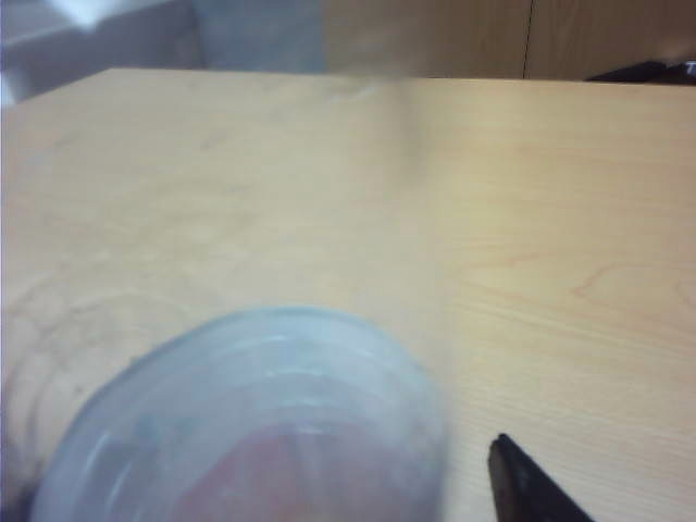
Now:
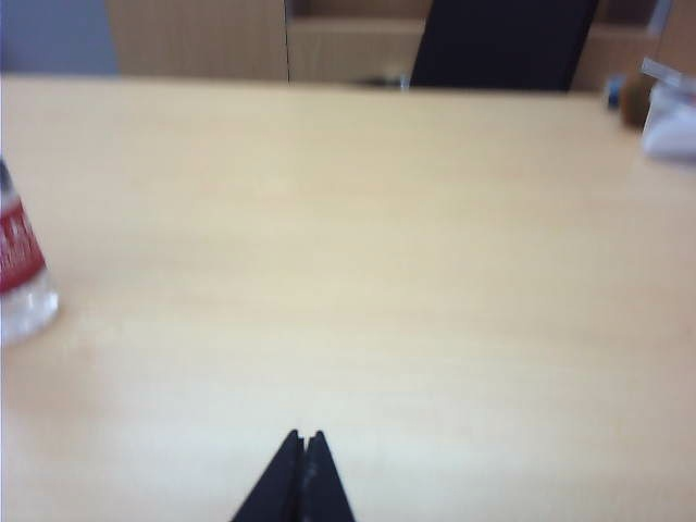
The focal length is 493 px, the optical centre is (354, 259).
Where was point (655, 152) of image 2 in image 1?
out of view
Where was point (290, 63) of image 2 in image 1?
[532, 42]
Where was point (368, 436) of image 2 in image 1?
out of view
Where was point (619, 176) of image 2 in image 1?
out of view
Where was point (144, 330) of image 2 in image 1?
out of view
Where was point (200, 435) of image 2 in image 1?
out of view
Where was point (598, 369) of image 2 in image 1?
out of view
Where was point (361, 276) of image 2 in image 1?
out of view
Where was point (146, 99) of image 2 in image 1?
[401, 101]
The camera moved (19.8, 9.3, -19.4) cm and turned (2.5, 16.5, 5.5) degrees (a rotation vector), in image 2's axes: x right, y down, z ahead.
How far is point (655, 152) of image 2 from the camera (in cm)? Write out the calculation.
Match in image 1: out of view, so can't triangulate
Estimated depth ≈ 62.5 cm
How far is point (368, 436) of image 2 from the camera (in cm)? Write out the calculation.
Match in image 1: out of view, so can't triangulate
Estimated depth ≈ 26.1 cm
